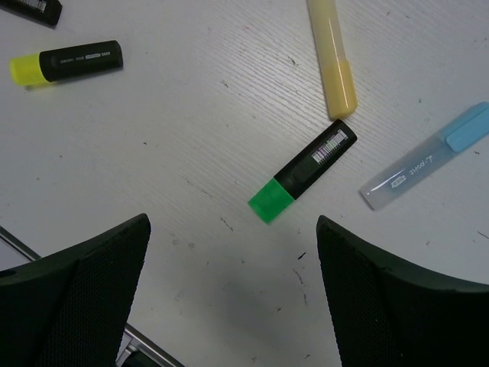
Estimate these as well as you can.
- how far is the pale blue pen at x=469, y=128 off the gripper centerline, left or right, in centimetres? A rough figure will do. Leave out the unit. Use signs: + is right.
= 18
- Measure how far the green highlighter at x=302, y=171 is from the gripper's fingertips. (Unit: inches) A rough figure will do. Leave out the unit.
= 5
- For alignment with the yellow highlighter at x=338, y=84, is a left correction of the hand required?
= no
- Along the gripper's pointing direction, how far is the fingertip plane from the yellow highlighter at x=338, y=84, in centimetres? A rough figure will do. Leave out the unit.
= 13
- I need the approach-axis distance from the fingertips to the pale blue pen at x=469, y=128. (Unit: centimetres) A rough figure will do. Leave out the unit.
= 10
